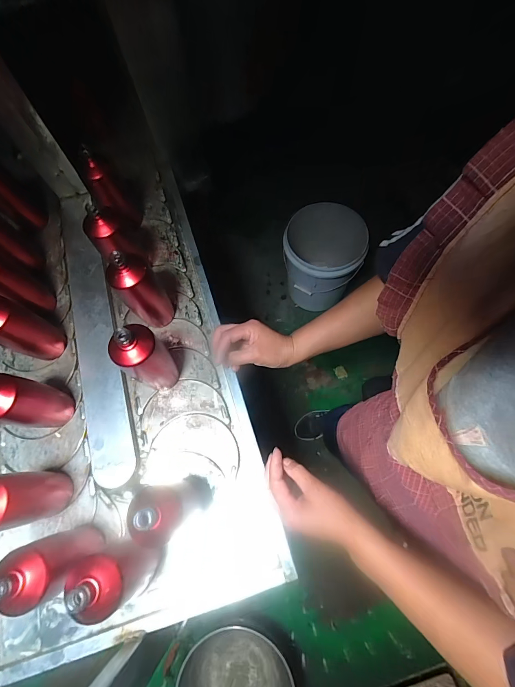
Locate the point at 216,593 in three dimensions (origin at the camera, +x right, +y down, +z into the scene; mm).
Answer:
(-71, 433, 551)

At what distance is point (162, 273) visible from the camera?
76.9 centimetres

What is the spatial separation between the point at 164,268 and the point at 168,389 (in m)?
0.30

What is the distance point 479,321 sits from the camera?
214 mm

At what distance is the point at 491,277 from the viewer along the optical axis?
0.20m

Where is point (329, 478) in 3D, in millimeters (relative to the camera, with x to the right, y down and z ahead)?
(271, 508, 1206)

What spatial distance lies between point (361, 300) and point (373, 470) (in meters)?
0.28

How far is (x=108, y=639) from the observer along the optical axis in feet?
1.71

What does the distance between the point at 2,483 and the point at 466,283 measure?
2.178 feet

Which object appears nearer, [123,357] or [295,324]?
[123,357]

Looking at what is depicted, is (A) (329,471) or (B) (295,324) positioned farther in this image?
(B) (295,324)

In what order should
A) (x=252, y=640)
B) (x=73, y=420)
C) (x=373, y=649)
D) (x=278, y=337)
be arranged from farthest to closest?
(x=373, y=649) → (x=252, y=640) → (x=73, y=420) → (x=278, y=337)

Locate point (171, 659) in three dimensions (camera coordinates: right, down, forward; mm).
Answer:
(-253, 924, 928)

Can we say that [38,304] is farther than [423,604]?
Yes

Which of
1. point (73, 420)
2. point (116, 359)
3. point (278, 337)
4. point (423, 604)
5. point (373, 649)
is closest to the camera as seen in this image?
point (423, 604)

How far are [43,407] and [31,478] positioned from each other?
0.12m

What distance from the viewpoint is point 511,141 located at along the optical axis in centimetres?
18.2

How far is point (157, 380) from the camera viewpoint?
2.053 ft

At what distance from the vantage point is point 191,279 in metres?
0.78

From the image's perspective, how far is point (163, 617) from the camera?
1.748ft

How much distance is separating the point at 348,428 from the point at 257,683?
90.5 cm

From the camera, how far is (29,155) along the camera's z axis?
74.7cm

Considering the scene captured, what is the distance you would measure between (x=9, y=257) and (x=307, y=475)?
30.01 inches
